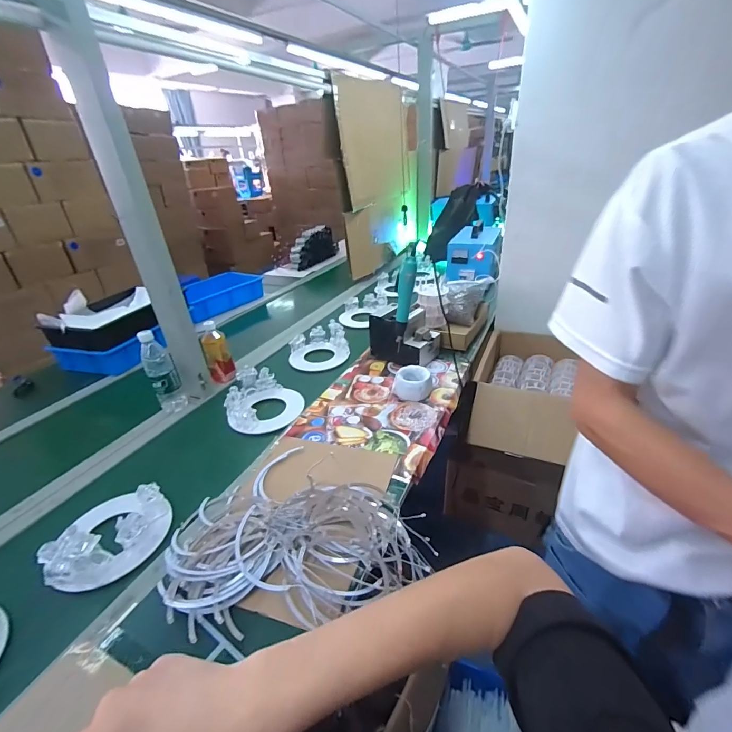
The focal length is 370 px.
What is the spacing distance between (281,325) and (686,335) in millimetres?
1895

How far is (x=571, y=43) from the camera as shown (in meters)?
1.075

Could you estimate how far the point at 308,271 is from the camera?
2.377 meters

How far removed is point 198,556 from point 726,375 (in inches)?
29.44

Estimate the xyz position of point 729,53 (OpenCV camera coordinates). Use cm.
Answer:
(92.8, -79.7, 94.3)

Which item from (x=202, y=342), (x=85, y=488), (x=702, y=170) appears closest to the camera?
(x=702, y=170)

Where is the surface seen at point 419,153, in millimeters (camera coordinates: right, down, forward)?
(353, -1396, 2458)

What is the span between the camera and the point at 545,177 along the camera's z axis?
4.119ft

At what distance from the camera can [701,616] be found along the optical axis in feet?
1.448

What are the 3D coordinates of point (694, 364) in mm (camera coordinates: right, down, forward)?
(336, -2, 373)

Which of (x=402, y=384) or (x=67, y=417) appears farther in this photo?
(x=67, y=417)

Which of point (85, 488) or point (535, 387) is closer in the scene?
point (85, 488)

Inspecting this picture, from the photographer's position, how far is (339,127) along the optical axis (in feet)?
5.192

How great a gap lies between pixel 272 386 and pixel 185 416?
0.257 meters

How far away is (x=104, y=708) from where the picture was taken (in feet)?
0.775

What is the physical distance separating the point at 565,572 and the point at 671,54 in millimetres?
1359

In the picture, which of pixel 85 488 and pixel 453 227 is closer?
pixel 85 488

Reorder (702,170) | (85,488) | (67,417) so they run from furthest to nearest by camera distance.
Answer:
(67,417), (85,488), (702,170)

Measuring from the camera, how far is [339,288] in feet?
8.416

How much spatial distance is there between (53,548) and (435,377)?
2.885 ft

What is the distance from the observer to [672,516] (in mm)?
426

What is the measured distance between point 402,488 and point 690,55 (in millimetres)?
1363

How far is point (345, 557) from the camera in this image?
0.598 m
